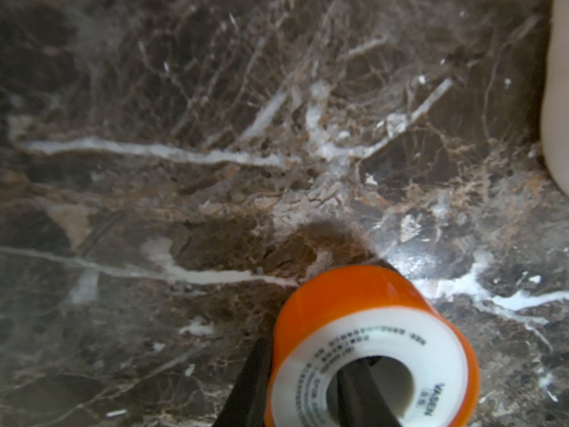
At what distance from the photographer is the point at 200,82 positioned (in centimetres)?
8.1

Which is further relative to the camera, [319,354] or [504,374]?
[504,374]

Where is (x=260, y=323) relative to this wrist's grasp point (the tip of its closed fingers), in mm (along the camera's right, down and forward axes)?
(-18, -8, 5)

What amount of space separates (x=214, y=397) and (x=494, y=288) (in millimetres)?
134

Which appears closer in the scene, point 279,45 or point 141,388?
point 279,45

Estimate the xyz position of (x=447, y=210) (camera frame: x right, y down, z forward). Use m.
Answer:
(0.068, -0.001, 0.094)

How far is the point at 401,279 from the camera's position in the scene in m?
0.090

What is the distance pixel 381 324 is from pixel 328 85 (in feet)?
0.249

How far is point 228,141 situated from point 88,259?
6.3 centimetres

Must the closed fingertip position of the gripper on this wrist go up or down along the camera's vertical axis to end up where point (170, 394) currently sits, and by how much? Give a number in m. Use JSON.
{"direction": "down", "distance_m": 0.020}

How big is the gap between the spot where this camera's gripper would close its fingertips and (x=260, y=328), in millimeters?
20

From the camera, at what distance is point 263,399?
71 millimetres

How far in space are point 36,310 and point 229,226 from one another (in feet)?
0.243

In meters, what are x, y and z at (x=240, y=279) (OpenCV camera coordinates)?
(-0.017, 0.024, 0.095)

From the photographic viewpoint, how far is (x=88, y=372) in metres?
0.100

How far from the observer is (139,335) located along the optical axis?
3.86 inches

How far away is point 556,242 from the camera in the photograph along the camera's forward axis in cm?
10.0

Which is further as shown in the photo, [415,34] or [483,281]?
[483,281]

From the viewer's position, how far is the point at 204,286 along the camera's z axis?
95 mm

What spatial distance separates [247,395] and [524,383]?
5.94 inches

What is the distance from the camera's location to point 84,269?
92 millimetres

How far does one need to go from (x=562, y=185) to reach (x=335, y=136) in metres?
0.091

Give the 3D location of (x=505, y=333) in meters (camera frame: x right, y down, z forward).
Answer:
(0.109, 0.055, 0.109)

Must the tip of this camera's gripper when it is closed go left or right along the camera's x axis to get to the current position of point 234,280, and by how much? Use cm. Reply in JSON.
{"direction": "left", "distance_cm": 2.7}

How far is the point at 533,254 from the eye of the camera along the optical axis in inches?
3.96
